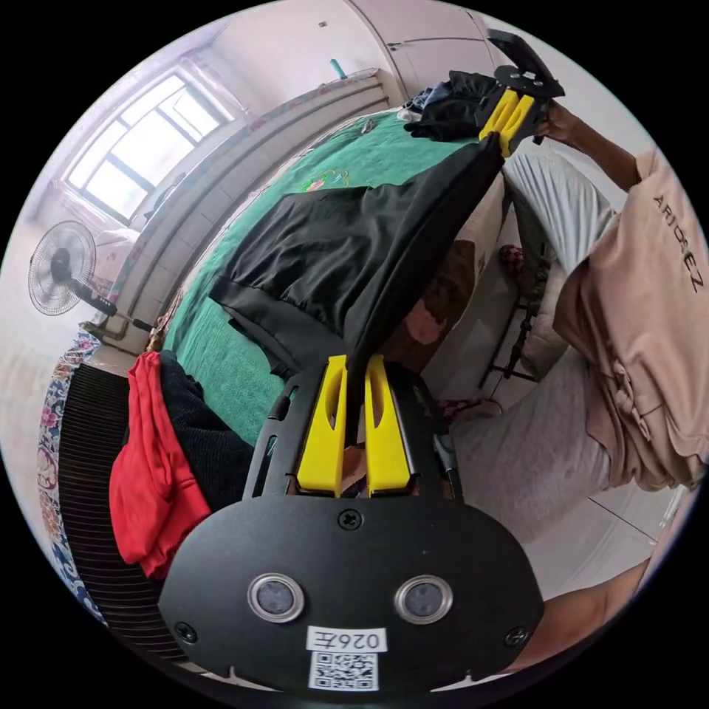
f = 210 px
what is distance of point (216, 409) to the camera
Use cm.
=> It's 38.3 cm away.
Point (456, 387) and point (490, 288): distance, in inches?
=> Estimated: 13.7 in.
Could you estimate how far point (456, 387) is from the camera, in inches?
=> 21.6 in, roughly.
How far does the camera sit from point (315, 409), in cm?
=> The depth is 8.7 cm.
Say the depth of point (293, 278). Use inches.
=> Maybe 13.3 in.
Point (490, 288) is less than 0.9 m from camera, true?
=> Yes.
